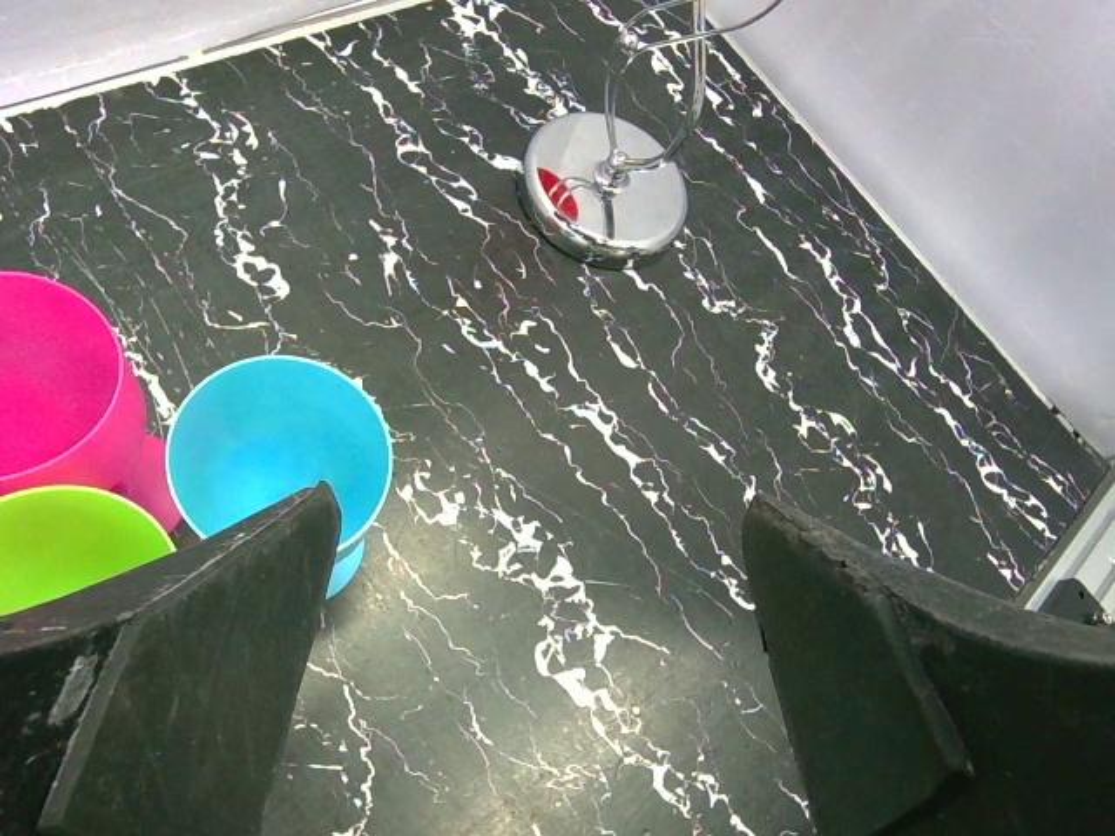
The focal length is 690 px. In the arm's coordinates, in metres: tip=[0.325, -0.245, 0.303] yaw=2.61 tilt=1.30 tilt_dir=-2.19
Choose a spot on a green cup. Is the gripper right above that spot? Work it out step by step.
Green cup: pixel (72, 539)
Spot straight below the gripper: (393, 642)
Gap right in the picture ≈ -0.135 m
Gap up in the picture ≈ 0.016 m
Picture right, in the arm's axes = (cos(yaw), sin(yaw)) = (cos(2.61), sin(2.61)) = (-0.862, 0.507)
Picture up, in the arm's axes = (-sin(yaw), cos(yaw)) = (-0.507, -0.862)
Move = gap right · picture right + gap up · picture up = -0.135 · (-0.862, 0.507) + 0.016 · (-0.507, -0.862) = (0.108, -0.082) m
Target = tip + move = (0.325, -0.245) + (0.108, -0.082) = (0.433, -0.327) m
Length of the move = √(0.108² + (-0.082)²) = 0.136 m
Lined up (within 0.02 m)? 0.136 ≥ 0.02, so no
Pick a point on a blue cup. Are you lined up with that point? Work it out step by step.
Blue cup: pixel (269, 427)
Spot straight below the gripper: (393, 642)
Gap right in the picture ≈ -0.076 m
Gap up in the picture ≈ 0.080 m
Picture right, in the arm's axes = (cos(yaw), sin(yaw)) = (cos(2.61), sin(2.61)) = (-0.862, 0.507)
Picture up, in the arm's axes = (-sin(yaw), cos(yaw)) = (-0.507, -0.862)
Move = gap right · picture right + gap up · picture up = -0.076 · (-0.862, 0.507) + 0.080 · (-0.507, -0.862) = (0.025, -0.107) m
Target = tip + move = (0.325, -0.245) + (0.025, -0.107) = (0.350, -0.352) m
Length of the move = √(0.025² + (-0.107)²) = 0.110 m
Lined up (within 0.02 m)? 0.110 ≥ 0.02, so no
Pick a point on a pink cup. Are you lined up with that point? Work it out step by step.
Pink cup: pixel (72, 396)
Spot straight below the gripper: (393, 642)
Gap right in the picture ≈ -0.170 m
Gap up in the picture ≈ 0.095 m
Picture right, in the arm's axes = (cos(yaw), sin(yaw)) = (cos(2.61), sin(2.61)) = (-0.862, 0.507)
Picture up, in the arm's axes = (-sin(yaw), cos(yaw)) = (-0.507, -0.862)
Move = gap right · picture right + gap up · picture up = -0.170 · (-0.862, 0.507) + 0.095 · (-0.507, -0.862) = (0.098, -0.168) m
Target = tip + move = (0.325, -0.245) + (0.098, -0.168) = (0.423, -0.413) m
Length of the move = √(0.098² + (-0.168)²) = 0.194 m
Lined up (within 0.02 m)? 0.194 ≥ 0.02, so no
